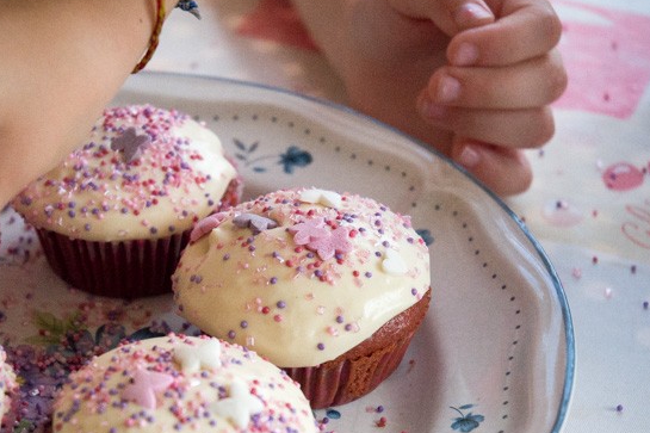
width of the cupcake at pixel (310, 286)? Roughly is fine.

7 cm

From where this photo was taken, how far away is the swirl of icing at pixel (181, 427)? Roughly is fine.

39 cm

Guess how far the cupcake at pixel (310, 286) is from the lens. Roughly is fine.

44 cm

